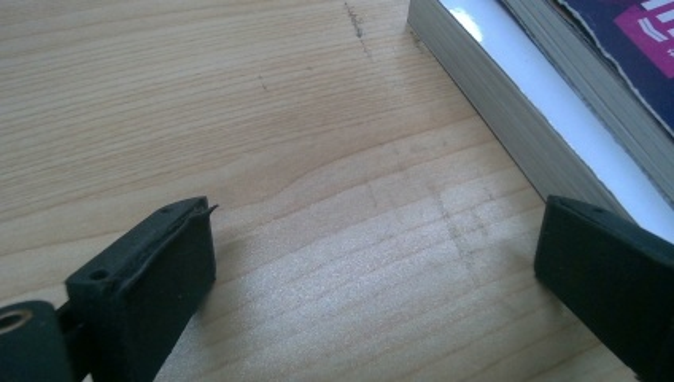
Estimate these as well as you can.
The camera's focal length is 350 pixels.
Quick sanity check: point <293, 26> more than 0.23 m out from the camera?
no

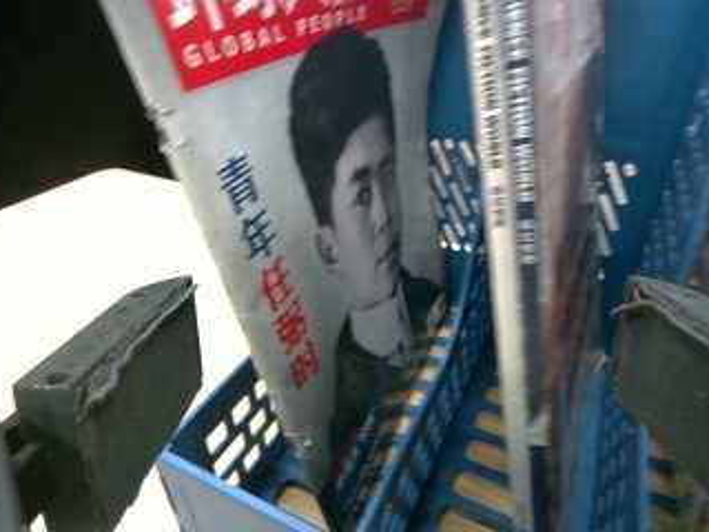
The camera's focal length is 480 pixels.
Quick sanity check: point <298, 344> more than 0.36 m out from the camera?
no

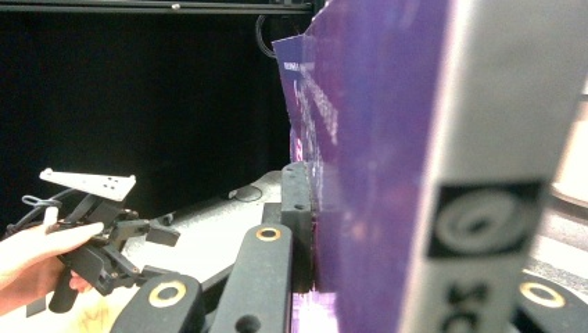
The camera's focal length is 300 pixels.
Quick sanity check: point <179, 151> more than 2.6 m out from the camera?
no

